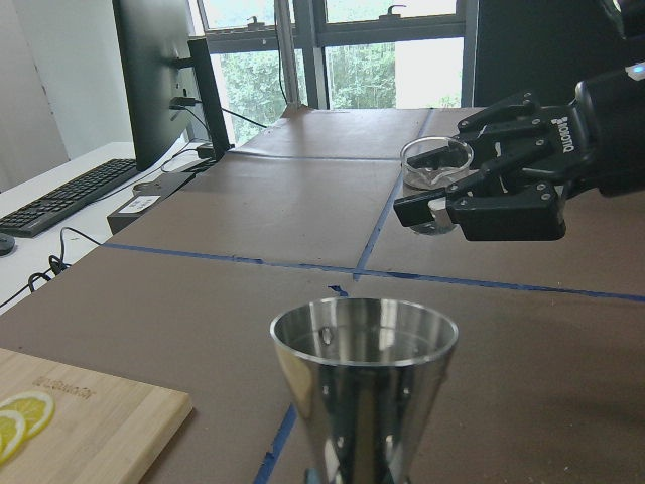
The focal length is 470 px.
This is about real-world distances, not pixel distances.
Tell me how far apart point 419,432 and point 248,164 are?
0.806m

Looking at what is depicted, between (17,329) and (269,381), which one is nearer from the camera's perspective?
(269,381)

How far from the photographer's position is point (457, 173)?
0.326m

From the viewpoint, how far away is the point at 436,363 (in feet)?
0.712

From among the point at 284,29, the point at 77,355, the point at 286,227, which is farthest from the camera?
the point at 284,29

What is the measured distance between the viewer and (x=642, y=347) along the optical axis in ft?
1.391

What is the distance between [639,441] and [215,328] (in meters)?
0.390

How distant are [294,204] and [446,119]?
1.784 ft

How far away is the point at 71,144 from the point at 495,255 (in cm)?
208.8

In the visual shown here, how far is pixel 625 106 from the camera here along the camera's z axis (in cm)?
27.1

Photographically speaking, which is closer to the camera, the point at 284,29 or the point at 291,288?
the point at 291,288

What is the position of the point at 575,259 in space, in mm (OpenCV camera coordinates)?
(300, 18, 556)

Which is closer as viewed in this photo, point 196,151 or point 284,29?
point 284,29

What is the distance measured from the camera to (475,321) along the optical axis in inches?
18.80

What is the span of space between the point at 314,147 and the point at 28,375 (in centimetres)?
72.2

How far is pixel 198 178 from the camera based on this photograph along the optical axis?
918 millimetres

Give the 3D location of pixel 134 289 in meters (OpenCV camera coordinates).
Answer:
(-0.236, 0.057, 0.587)

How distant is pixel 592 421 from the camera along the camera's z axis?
0.361 metres

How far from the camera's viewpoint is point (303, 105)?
1.345 m

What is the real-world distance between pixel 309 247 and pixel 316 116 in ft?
2.312

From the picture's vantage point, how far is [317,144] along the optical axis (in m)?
1.045

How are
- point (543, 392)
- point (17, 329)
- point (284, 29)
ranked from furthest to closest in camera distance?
point (284, 29)
point (17, 329)
point (543, 392)

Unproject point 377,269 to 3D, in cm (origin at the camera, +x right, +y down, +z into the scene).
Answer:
(6.7, 3.1, 57.9)
